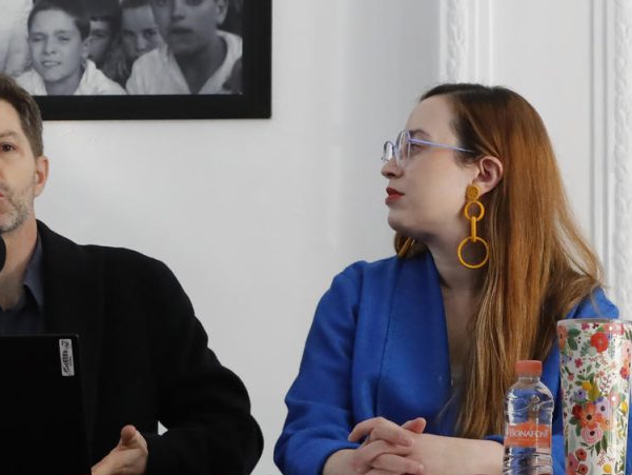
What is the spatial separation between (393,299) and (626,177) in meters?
1.11

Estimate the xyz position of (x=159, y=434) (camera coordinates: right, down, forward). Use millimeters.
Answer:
(-258, 323, 2870)

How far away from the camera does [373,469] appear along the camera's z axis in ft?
7.89

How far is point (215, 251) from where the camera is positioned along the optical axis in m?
3.94

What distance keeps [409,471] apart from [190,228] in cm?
166

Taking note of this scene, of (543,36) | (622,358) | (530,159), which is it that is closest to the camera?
(622,358)

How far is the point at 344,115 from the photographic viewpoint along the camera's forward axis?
3.92 meters

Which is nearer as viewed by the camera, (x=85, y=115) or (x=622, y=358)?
(x=622, y=358)

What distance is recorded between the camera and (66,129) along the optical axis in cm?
394

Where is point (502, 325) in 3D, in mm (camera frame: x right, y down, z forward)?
(285, 135, 2690)

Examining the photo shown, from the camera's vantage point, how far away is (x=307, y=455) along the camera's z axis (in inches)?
101

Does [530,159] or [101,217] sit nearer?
[530,159]

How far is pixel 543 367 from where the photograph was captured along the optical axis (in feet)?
8.54

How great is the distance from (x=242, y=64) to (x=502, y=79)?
581 mm

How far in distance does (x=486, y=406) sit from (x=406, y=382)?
0.54 feet

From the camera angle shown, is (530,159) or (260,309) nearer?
(530,159)

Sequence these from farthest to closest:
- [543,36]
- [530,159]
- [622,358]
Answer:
[543,36] > [530,159] > [622,358]

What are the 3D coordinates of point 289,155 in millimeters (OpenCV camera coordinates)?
(-59, -185, 3921)

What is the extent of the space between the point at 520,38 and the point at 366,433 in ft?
5.19

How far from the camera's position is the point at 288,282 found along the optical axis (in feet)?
12.9

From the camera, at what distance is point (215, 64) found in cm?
391

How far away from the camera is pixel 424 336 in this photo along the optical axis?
281cm

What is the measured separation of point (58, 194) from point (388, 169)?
1346 millimetres
